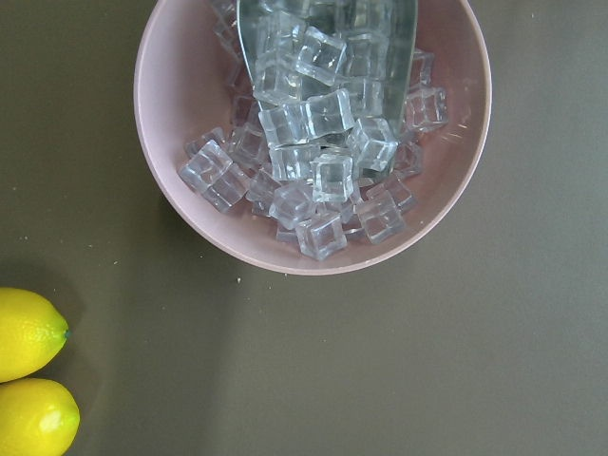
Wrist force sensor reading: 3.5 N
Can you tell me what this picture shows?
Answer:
A pink bowl of clear ice cubes with a metal scoop in it sits on a grey-brown surface, with two yellow lemons at the lower left.
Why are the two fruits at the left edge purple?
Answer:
They're yellow, not purple.
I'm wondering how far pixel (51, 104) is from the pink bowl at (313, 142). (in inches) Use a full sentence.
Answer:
The distance of the pink bowl at (313, 142) from pixel (51, 104) is about 8.9 inches.
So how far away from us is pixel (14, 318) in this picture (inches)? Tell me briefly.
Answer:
From the lens, pixel (14, 318) is about 12.1 inches away.
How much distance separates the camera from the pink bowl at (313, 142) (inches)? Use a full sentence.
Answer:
Seen from the camera, the pink bowl at (313, 142) lies at a depth of 10.3 inches.
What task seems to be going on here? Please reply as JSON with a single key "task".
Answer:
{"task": "scooping ice cubes"}
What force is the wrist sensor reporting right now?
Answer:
The wrist force sensor reads 3.5 N.
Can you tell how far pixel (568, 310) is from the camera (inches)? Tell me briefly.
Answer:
The depth at pixel (568, 310) is 14.0 inches.
